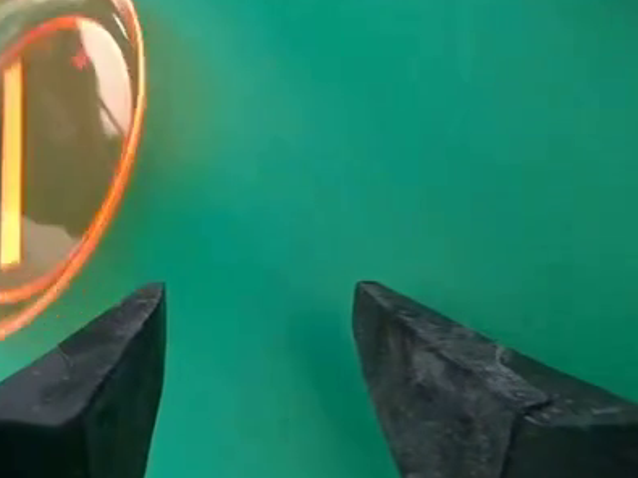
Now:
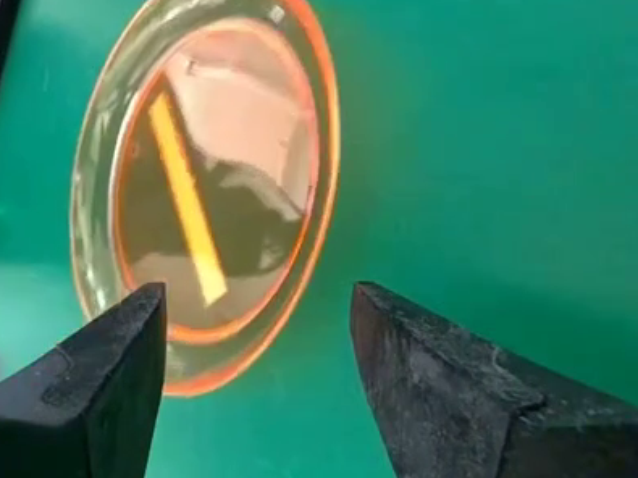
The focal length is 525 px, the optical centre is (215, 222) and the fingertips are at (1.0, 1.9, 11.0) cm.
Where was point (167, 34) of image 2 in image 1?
[26, 16]
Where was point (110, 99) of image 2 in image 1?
out of view
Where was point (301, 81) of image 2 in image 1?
[125, 83]
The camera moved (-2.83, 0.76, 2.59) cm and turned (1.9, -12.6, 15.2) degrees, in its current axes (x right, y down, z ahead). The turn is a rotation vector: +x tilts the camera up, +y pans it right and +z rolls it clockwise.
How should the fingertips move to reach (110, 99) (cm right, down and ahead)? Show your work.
Same point in image 1: out of view, so can't triangulate
Depth by eye ≈ 26.1 cm
Right of the camera = (x − centre x) × depth / focal length = (110 − 215) × 26.1 / 525 = -5.2 cm
Down from the camera = (y − centre y) × depth / focal length = (99 − 222) × 26.1 / 525 = -6.1 cm
Offset = (right, down, depth) − fingertips = (-5.2, -6.1, 26.1) − (1.0, 1.9, 11.0) = (-6.2, -8.0, 15.1) cm
Would the fingertips close on that exact spot? no
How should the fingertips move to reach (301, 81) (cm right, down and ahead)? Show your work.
Same point in image 1: (125, 83)
Lens distortion: small
Without the rotation = (125, 83) rotated by (-1.9, 12.6, -15.2) degrees = (210, 116)
Disparity in x = 210 − 301 = -91 px
Pixels from centre = 210 − 215 = -5 px
Depth = (focal length × move right − pixels from centre × move ahead) / disparity = (525 × (-2.83) − (-5) × 2.59) / (-91) = (-1485.75 − (-12.95)) / (-91) = -1472.8 / (-91) = 16.2 cm
Right of the camera = (x − centre x) × depth / focal length = (301 − 215) × 16.2 / 525 = 2.7 cm
Down from the camera = (y − centre y) × depth / focal length = (81 − 222) × 16.2 / 525 = -4.4 cm
Offset = (right, down, depth) − fingertips = (2.7, -4.4, 16.2) − (1.0, 1.9, 11.0) = (1.7, -6.3, 5.2) cm
Would the fingertips close on that exact spot? no
